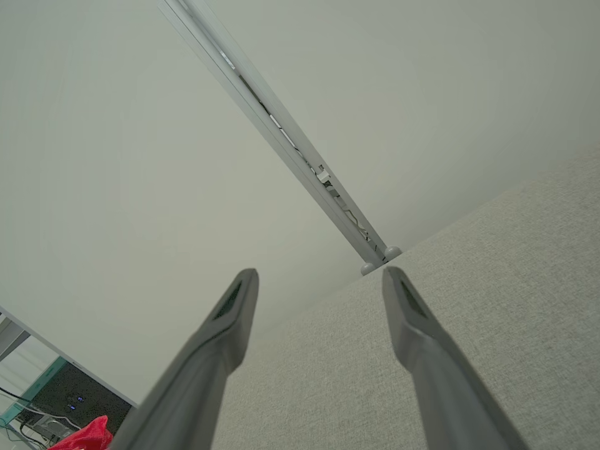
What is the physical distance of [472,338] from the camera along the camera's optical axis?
0.798 ft

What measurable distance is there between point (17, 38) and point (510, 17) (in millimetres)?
954

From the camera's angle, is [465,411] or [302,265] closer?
[465,411]

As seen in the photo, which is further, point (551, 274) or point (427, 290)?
point (427, 290)

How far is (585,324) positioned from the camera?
194mm

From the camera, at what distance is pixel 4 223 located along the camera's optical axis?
0.82m

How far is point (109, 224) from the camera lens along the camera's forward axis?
792mm

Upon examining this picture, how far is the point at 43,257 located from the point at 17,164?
0.827ft

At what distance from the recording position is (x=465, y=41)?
569 millimetres

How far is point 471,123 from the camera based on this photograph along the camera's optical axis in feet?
2.03

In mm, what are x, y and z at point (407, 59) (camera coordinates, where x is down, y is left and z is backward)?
(-314, -205, -594)

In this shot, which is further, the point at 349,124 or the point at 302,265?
the point at 302,265

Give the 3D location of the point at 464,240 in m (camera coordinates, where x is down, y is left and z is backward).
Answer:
(0.019, -0.203, -0.369)

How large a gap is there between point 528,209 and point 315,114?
44.1 centimetres

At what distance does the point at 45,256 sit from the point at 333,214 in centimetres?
78.2

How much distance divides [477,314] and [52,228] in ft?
3.18

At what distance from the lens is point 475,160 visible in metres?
0.64

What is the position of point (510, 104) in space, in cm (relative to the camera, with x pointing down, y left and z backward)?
(-23.8, -41.6, -59.7)

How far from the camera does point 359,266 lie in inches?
30.22

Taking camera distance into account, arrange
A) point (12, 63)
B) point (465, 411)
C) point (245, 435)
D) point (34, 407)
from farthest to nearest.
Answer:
point (34, 407)
point (12, 63)
point (245, 435)
point (465, 411)

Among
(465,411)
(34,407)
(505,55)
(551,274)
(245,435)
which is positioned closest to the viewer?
(465,411)

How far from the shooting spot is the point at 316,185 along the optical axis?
0.71 meters

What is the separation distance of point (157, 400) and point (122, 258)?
884 mm
